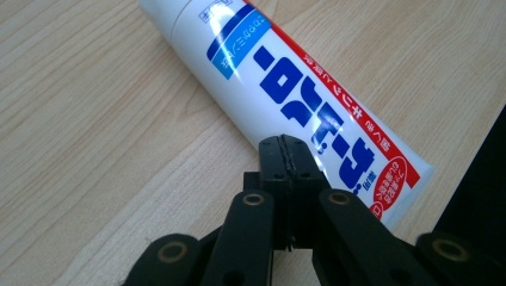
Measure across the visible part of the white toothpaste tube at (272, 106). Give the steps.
Physical size ~ 4.3 cm
Opposite edges: (246, 135), (314, 61)
Size in the image = sqrt((314 - 246)**2 + (135 - 61)**2) = 100 px
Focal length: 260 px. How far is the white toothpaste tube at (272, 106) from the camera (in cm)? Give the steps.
Depth = focal length * physical size / size in the image = 260 * 4.3 / 100 = 11.2 cm
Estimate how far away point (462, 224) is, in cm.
12.4
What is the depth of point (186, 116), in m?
0.13
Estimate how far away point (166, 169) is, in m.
0.12
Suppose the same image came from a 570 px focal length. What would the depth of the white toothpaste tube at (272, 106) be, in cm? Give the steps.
Depth = focal length * physical size / size in the image = 570 * 4.3 / 100 = 24.5 cm
